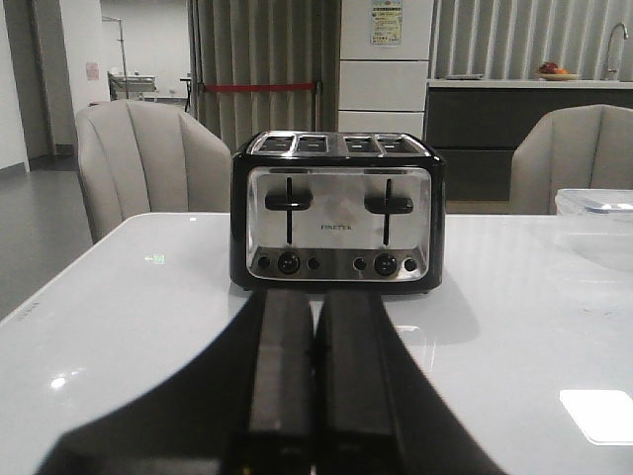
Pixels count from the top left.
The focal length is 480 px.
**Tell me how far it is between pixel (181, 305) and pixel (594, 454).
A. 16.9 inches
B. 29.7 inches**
A

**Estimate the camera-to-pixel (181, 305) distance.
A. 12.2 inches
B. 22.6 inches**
B

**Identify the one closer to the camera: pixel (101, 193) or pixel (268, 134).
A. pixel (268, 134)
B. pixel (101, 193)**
A

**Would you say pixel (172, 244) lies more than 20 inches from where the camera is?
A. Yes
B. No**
A

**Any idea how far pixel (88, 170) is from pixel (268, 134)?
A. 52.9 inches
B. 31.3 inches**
B

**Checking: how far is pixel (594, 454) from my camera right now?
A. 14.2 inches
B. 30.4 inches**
A

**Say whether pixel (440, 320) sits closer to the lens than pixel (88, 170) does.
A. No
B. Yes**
B

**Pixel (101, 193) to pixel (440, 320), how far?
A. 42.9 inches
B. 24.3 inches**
A

